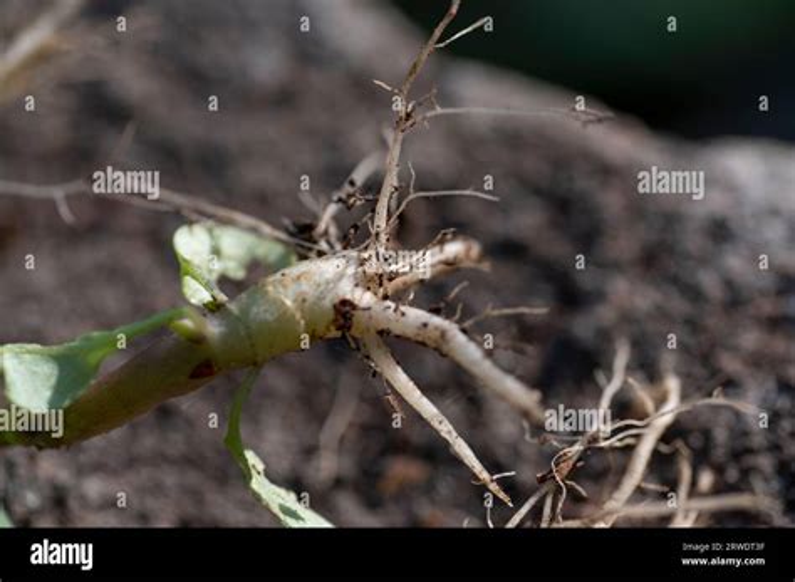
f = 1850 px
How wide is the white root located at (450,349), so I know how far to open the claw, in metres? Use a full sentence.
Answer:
To fit around the white root located at (450,349), the fingers should spread 0.004 m.
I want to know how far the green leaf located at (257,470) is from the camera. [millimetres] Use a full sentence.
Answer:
In camera coordinates, the green leaf located at (257,470) has a depth of 227 mm.
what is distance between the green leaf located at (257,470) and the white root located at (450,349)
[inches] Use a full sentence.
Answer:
distance from the green leaf located at (257,470) to the white root located at (450,349) is roughly 1.1 in
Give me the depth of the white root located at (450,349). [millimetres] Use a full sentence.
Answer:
The distance from the camera to the white root located at (450,349) is 226 mm.
